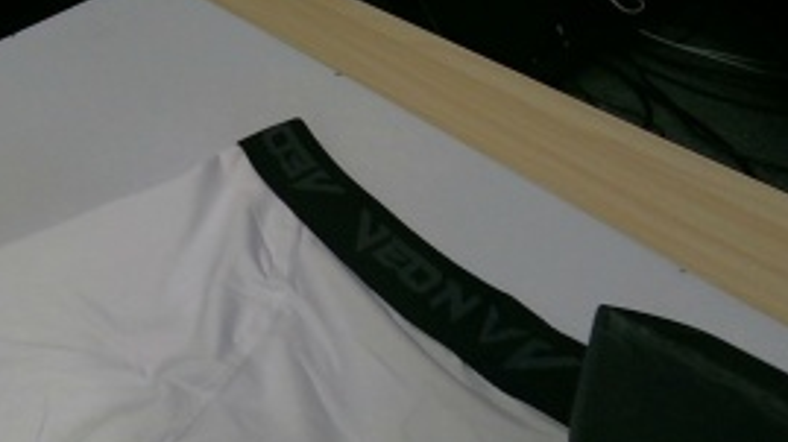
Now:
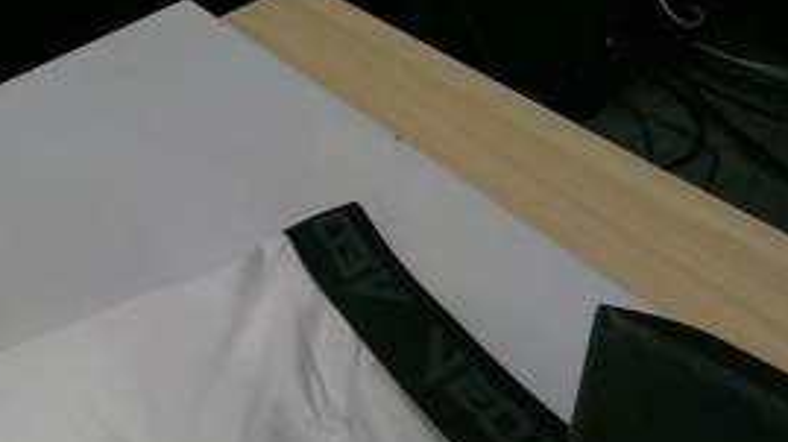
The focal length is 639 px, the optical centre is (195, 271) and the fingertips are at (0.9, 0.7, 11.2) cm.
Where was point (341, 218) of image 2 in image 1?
[285, 130]
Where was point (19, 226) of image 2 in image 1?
[4, 157]
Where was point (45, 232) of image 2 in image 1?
[28, 160]
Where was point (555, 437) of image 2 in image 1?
[459, 282]
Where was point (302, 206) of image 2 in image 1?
[253, 124]
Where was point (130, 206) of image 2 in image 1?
[103, 134]
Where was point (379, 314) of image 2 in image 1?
[318, 203]
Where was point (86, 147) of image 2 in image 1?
[64, 92]
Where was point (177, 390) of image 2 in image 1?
[146, 268]
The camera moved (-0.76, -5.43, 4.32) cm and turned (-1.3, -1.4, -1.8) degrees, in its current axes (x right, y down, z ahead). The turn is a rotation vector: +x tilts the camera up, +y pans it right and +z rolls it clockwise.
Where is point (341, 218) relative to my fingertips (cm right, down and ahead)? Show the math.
In image 1: (285, 130)
Lens distortion: small
Corrected for the turn = (285, 130) rotated by (1.3, 1.4, 1.8) degrees = (306, 117)
Disparity in y = 117 - 218 = -101 px
Pixels from centre = 117 - 271 = -154 px
Depth = (focal length × move down - pixels from centre × move ahead) / disparity = (639 × (-5.43) - (-154) × 4.32) / (-101) = (-3469.77 - (-665.28)) / (-101) = -2804.49 / (-101) = 27.8 cm
Right of the camera = (x - centre x) × depth / focal length = (341 - 195) × 27.8 / 639 = 6.4 cm
Down from the camera = (y - centre y) × depth / focal length = (218 - 271) × 27.8 / 639 = -2.3 cm
From the fingertips = (right, down, depth) - fingertips = (6.4, -2.3, 27.8) - (0.9, 0.7, 11.2) = (5.5, -3.0, 16.6) cm
Between the fingers? no
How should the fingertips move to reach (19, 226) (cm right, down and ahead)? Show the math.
In image 1: (4, 157)
Lens distortion: small
Corrected for the turn = (4, 157) rotated by (1.3, 1.4, 1.8) degrees = (24, 137)
Disparity in y = 137 - 226 = -89 px
Pixels from centre = 137 - 271 = -134 px
Depth = (focal length × move down - pixels from centre × move ahead) / disparity = (639 × (-5.43) - (-134) × 4.32) / (-89) = (-3469.77 - (-578.88)) / (-89) = -2890.89 / (-89) = 32.5 cm
Right of the camera = (x - centre x) × depth / focal length = (19 - 195) × 32.5 / 639 = -9.0 cm
Down from the camera = (y - centre y) × depth / focal length = (226 - 271) × 32.5 / 639 = -2.3 cm
From the fingertips = (right, down, depth) - fingertips = (-9.0, -2.3, 32.5) - (0.9, 0.7, 11.2) = (-9.9, -3.0, 21.3) cm
Between the fingers? no
